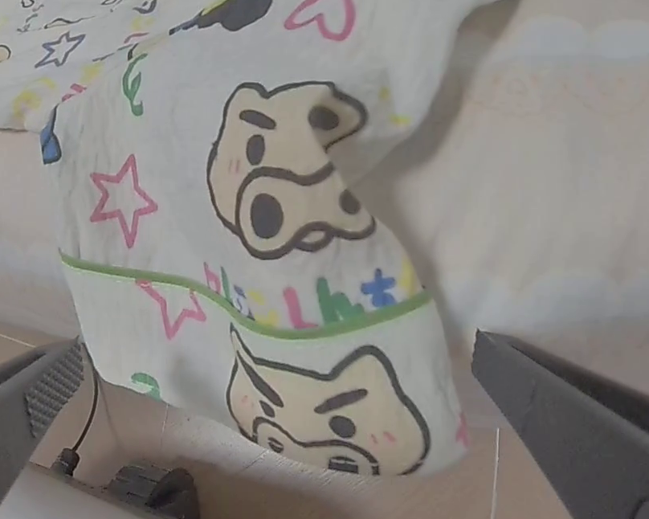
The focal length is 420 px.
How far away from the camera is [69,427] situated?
549 mm

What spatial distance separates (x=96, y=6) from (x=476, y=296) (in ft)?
0.674

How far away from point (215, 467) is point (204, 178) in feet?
1.665

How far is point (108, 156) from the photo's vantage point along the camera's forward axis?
0.394ft

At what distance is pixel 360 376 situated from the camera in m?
0.088

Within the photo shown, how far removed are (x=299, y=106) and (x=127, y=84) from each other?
74 mm

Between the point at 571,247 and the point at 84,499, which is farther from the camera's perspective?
the point at 84,499

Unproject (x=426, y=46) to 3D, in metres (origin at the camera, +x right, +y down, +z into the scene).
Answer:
(0.028, -0.053, 0.097)

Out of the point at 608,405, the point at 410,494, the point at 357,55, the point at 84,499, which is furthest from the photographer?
the point at 410,494

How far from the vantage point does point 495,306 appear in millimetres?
110

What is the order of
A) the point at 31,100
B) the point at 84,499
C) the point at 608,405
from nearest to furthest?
the point at 608,405
the point at 31,100
the point at 84,499

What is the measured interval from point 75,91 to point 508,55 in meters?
0.148

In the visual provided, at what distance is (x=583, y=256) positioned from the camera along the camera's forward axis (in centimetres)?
10.4

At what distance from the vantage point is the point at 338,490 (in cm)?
48.0

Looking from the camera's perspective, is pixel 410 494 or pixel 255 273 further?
pixel 410 494

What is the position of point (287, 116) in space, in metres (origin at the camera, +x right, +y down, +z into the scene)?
(-0.007, -0.029, 0.081)

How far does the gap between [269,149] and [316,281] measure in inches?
1.12

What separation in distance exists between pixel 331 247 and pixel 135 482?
0.449 metres

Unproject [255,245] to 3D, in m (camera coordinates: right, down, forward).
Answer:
(-0.014, -0.003, 0.085)

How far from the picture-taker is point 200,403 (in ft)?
0.379

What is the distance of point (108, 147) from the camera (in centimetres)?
11.9

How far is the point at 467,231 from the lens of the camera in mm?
109

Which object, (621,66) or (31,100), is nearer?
(621,66)
